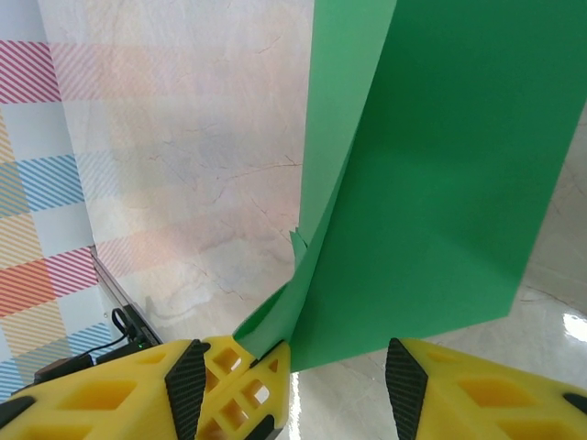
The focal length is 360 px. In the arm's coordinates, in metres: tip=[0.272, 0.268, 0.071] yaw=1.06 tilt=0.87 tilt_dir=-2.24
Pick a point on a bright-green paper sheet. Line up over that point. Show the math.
Bright-green paper sheet: at (445, 104)
Spot straight below the gripper: (421, 280)
Error right in the image ≈ 0.002 m
Error up in the image ≈ 0.061 m
Image right, in the arm's axes = (cos(yaw), sin(yaw)) = (cos(1.06), sin(1.06)) = (0.489, 0.872)
Image up, in the arm's axes = (-sin(yaw), cos(yaw)) = (-0.872, 0.489)
Move = error right × image right + error up × image up = 0.002 × (0.489, 0.872) + 0.061 × (-0.872, 0.489) = (-0.052, 0.032) m
Goal = tip + move = (0.272, 0.268) + (-0.052, 0.032) = (0.220, 0.300) m
Distance to move = √((-0.052)² + 0.032²) = 0.061 m
Already lined up (within 0.02 m)? 0.061 ≥ 0.02, so no
